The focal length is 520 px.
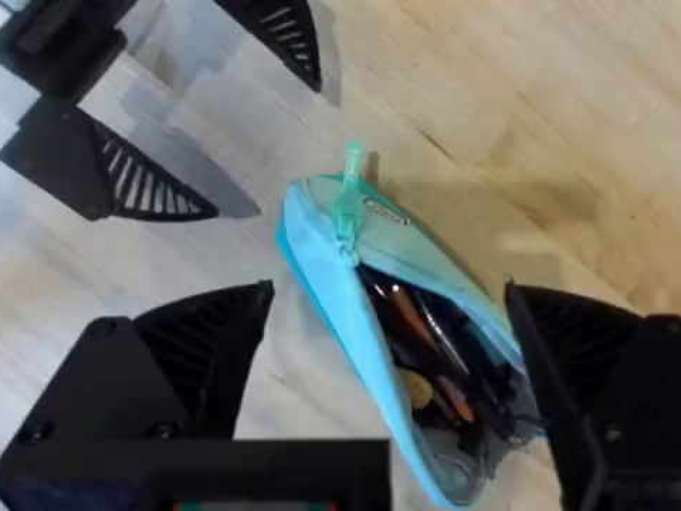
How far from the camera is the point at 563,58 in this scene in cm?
35.9

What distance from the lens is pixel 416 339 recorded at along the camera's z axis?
0.34 m

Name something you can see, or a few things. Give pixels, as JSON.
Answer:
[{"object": "open bag", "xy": [392, 327]}]

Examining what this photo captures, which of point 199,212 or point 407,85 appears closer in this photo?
point 199,212

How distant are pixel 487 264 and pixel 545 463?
16.1 cm

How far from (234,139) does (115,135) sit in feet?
0.38

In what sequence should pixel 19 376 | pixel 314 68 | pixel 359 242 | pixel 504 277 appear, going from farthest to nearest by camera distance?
1. pixel 19 376
2. pixel 504 277
3. pixel 314 68
4. pixel 359 242

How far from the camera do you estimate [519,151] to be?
36.7 cm

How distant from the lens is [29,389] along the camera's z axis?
41.3 centimetres

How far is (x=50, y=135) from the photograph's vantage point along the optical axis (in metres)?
0.26

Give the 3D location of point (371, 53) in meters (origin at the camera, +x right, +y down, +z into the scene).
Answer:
(0.022, -0.145, 0.369)

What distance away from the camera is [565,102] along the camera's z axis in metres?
0.36

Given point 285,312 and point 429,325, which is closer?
point 429,325

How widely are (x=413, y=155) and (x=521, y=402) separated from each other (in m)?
0.19

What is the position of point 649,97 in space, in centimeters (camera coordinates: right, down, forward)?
(22.3, -11.5, 35.6)

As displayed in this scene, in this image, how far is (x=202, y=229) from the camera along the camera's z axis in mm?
391

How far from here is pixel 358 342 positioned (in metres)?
0.32

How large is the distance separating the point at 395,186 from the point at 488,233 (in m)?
0.08
